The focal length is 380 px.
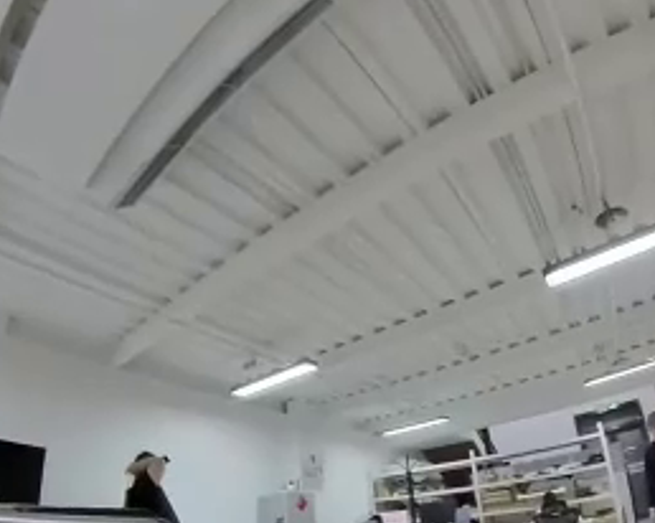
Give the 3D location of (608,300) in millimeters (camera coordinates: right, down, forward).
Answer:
(3006, 301, 3549)

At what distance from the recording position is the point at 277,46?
1379mm

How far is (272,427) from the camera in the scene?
17.347ft

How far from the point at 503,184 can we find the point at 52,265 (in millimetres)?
3309

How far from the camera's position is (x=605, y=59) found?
4.901 ft

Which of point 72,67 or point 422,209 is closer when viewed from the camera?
point 72,67

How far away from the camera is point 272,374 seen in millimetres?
3661

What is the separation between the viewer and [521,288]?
3.125 metres

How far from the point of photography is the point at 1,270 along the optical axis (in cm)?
266.1

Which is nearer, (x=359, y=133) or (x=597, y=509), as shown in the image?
(x=359, y=133)

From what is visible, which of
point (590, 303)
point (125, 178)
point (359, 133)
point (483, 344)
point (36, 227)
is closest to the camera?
point (125, 178)

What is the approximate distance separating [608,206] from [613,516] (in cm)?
480.1

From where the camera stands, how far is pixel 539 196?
7.845 feet

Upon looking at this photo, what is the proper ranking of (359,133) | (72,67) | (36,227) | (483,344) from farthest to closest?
(483,344) > (36,227) > (359,133) > (72,67)

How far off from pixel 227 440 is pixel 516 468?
4594mm

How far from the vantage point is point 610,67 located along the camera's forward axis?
147.2 cm

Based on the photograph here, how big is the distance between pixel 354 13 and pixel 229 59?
22.81 inches

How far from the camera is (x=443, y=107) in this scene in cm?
190.8

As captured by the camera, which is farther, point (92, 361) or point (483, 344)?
point (483, 344)

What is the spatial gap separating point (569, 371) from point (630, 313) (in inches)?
69.75

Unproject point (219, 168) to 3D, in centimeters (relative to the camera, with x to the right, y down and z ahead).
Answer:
(-60.3, -53.3, 216.2)

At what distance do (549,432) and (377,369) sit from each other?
3289mm

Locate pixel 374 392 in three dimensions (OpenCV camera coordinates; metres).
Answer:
(0.704, 1.937, 5.428)
